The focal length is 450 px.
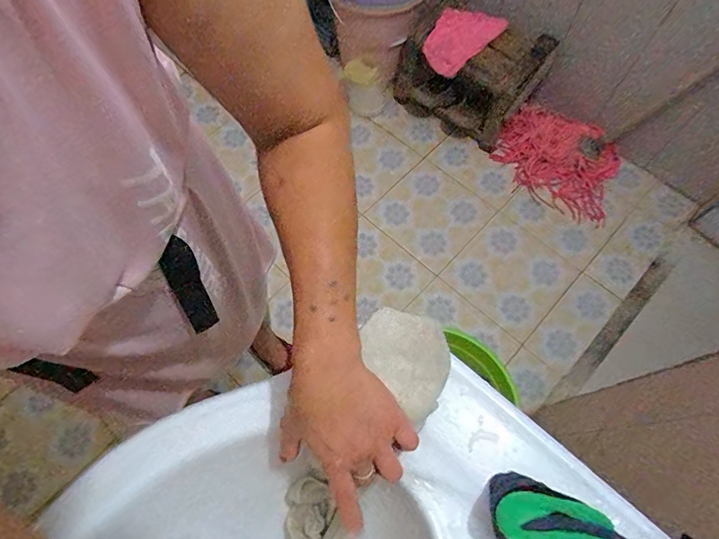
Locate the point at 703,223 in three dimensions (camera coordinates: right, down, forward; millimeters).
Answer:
(944, -126, 1221)

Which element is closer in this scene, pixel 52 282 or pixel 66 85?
pixel 66 85

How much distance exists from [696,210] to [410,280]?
1269 millimetres

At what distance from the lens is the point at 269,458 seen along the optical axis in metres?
0.43

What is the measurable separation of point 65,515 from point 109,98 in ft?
1.05

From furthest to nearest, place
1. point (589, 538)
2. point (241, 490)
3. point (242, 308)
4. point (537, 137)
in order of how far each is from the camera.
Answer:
point (537, 137) → point (242, 308) → point (241, 490) → point (589, 538)

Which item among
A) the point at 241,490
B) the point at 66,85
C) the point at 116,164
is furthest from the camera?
the point at 241,490

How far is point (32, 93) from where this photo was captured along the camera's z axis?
7.45 inches

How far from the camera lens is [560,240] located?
1.32 m

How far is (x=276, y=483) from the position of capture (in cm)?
43.9

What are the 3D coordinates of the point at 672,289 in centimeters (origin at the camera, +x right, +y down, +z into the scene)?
(85.7, 5.5, 121.8)

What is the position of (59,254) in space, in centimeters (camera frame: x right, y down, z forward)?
(-17.4, -0.9, 25.8)

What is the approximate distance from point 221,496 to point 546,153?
132.8 cm

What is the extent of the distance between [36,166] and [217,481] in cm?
31.6

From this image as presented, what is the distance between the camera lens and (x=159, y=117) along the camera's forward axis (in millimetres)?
249

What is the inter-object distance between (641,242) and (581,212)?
0.18 m

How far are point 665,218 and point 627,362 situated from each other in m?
0.45

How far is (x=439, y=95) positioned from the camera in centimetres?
144.8

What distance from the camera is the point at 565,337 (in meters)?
1.21

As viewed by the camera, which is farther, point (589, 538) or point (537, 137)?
point (537, 137)

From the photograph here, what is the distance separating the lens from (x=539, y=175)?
139.1cm

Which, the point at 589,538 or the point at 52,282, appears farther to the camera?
the point at 589,538

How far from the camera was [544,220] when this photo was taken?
1.34 m
